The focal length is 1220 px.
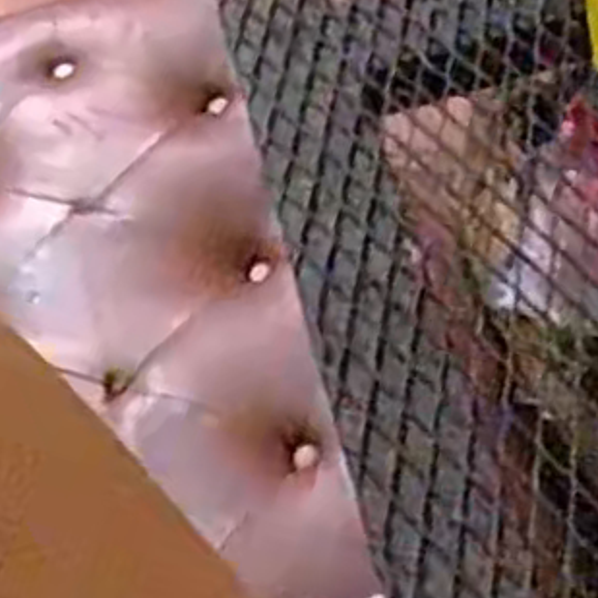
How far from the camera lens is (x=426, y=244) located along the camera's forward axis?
567 millimetres

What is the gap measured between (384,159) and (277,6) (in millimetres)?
126

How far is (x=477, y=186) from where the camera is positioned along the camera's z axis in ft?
1.907

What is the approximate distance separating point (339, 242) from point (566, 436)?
0.145 meters

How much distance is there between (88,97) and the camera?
1.073 metres

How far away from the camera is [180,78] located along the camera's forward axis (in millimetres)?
1080

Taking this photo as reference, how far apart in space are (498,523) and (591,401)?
0.067 m

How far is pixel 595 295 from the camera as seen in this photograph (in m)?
0.543

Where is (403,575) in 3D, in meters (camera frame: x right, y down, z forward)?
(0.042, 0.110, 0.491)

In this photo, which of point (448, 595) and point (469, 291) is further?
point (469, 291)

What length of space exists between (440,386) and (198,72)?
61.3 centimetres

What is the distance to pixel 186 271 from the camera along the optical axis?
3.254 ft

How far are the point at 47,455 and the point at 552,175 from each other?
34.3 centimetres

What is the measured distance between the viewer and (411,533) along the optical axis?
496 millimetres

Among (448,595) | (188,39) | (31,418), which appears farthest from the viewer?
(188,39)

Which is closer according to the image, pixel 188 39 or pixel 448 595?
pixel 448 595

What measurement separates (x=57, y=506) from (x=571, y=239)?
0.323 metres

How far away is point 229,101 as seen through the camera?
106.1 centimetres

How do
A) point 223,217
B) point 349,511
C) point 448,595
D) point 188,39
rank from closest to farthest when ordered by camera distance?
point 448,595 < point 349,511 < point 223,217 < point 188,39

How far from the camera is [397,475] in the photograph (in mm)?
510

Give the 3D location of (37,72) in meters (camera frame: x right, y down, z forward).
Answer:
(-0.236, -0.206, 1.130)

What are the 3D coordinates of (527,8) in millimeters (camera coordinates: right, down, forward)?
(120, -153, 627)

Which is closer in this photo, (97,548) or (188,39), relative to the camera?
(97,548)
